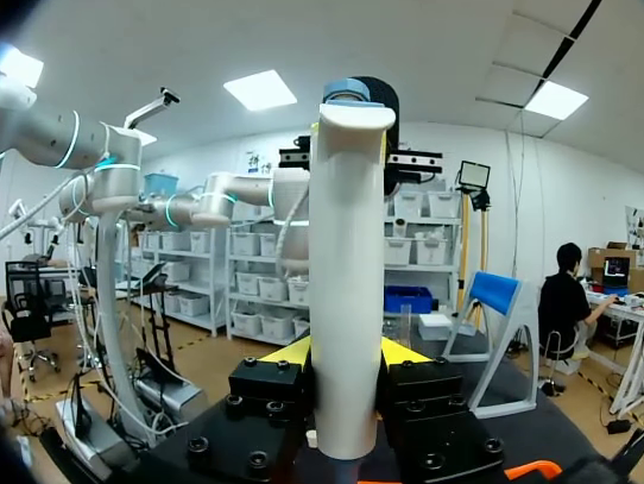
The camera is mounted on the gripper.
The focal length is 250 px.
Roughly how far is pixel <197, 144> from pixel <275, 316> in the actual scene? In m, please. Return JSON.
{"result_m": 2.99}
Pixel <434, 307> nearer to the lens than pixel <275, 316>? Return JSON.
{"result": true}
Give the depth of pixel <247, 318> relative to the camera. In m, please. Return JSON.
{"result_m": 2.46}
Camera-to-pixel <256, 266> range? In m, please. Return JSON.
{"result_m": 3.04}
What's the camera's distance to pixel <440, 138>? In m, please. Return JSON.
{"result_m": 2.53}
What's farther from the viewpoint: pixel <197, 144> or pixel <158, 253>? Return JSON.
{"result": "pixel <197, 144>"}
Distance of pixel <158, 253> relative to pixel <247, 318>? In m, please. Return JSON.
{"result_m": 1.78}
